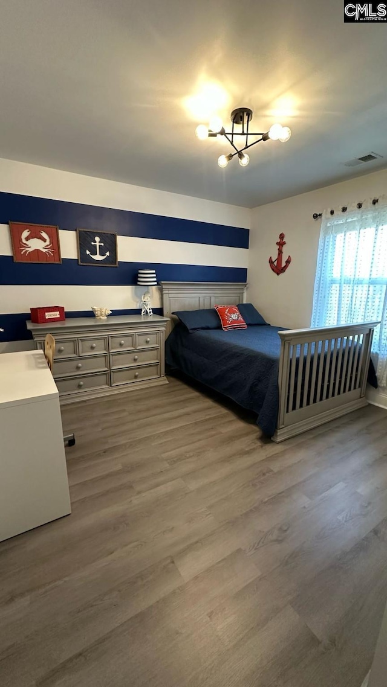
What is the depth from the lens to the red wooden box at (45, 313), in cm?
285.7
